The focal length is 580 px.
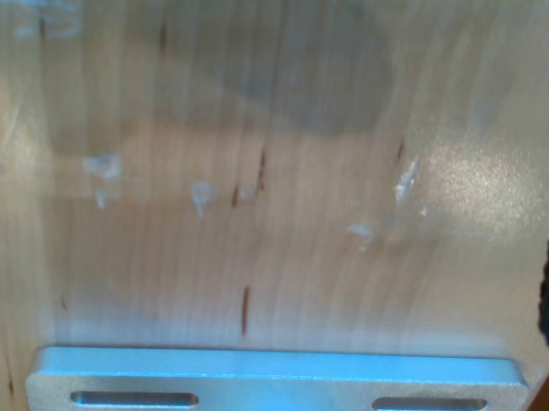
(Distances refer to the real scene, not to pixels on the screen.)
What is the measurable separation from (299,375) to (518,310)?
62 millimetres

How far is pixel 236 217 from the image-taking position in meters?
0.134

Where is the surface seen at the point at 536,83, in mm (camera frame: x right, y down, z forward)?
(54, -25, 120)

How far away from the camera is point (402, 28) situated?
0.366ft

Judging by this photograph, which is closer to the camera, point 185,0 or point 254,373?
point 185,0

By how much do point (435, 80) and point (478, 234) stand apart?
0.144ft

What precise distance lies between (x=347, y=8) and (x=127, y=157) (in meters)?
0.054

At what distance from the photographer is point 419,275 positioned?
148 mm

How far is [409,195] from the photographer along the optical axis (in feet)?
0.438

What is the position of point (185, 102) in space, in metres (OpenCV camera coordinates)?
(-0.018, -0.021, 0.117)

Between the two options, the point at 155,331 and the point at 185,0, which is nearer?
the point at 185,0

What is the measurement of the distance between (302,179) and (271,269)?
27 millimetres

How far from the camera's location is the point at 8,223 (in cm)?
13.1

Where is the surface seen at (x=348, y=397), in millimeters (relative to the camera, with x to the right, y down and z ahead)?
(21, 54, 162)

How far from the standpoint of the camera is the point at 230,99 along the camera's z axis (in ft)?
0.385

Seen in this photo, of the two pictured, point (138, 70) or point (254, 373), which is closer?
point (138, 70)

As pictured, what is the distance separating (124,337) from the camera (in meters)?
0.153

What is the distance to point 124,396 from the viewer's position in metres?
0.159

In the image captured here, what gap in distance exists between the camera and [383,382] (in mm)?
160

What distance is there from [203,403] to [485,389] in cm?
7.9

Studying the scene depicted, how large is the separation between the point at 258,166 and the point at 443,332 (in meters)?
0.075
